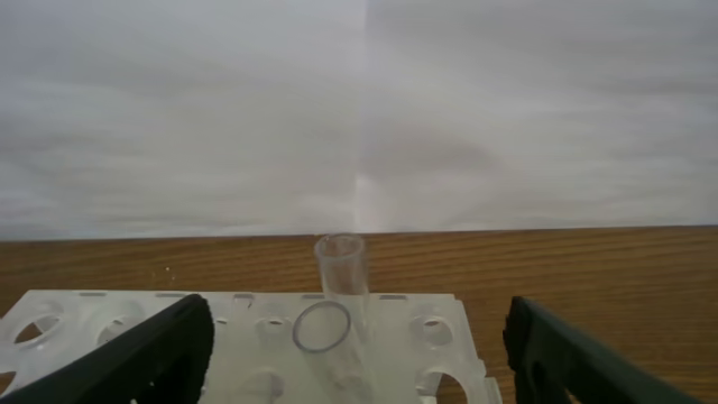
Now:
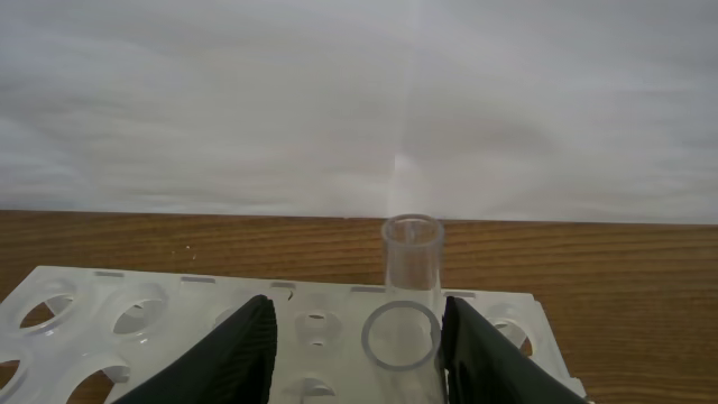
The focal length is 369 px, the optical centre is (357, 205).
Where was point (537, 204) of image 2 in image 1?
[491, 215]
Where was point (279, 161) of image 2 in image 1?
[251, 185]
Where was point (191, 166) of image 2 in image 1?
[169, 194]
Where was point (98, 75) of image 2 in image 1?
[81, 116]
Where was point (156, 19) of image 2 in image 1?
[132, 66]
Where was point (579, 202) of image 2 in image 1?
[528, 211]
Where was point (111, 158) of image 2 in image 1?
[95, 189]
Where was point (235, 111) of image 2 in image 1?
[207, 143]
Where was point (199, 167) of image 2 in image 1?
[176, 194]
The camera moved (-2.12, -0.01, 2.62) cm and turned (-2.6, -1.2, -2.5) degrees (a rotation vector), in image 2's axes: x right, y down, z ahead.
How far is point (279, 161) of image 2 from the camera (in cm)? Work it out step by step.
Same point in image 1: (251, 185)
Lens distortion: small
Without the rotation = (251, 185) rotated by (2.6, 1.2, 2.5) degrees = (260, 164)
Shift in x = 260 - 279 = -19 px
Pixels from centre = 260 - 357 = -97 px
Depth = (focal length * move right - pixels from centre * move ahead) / shift = (369 * (-2.12) - (-97) * 2.62) / (-19) = (-782.28 - (-254.14)) / (-19) = -528.14 / (-19) = 27.8 cm
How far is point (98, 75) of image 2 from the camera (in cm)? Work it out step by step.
Same point in image 1: (81, 116)
Lens distortion: small
Without the rotation = (81, 116) rotated by (2.6, 1.2, 2.5) degrees = (94, 88)
Shift in y = 88 - 75 = 13 px
Pixels from centre = 88 - 205 = -117 px
Depth = (focal length * move down - pixels from centre * move ahead) / shift = (369 * (-0.01) - (-117) * 2.62) / 13 = (-3.69 - (-306.54)) / 13 = 302.85 / 13 = 23.3 cm
